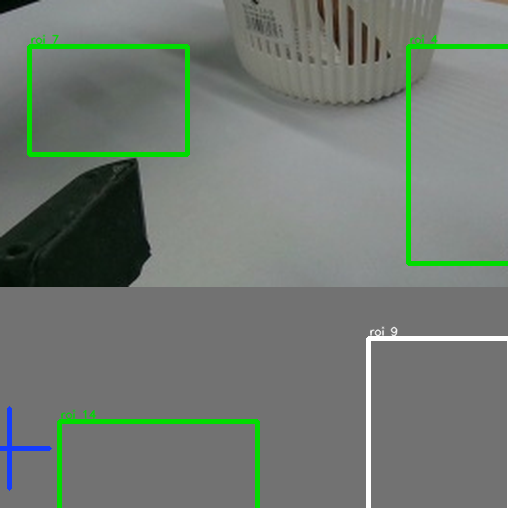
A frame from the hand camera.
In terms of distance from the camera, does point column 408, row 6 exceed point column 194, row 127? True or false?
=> False.
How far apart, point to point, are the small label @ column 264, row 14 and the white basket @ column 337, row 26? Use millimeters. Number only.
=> 43
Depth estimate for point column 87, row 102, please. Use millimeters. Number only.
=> 323
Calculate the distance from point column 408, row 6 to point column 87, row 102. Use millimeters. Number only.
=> 235
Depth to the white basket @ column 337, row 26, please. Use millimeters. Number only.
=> 238
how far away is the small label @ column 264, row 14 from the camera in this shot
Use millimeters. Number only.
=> 246
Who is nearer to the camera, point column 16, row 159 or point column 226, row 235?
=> point column 226, row 235
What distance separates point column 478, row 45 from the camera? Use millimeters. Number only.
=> 305
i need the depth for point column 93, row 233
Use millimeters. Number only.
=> 74
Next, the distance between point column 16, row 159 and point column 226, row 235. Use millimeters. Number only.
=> 161
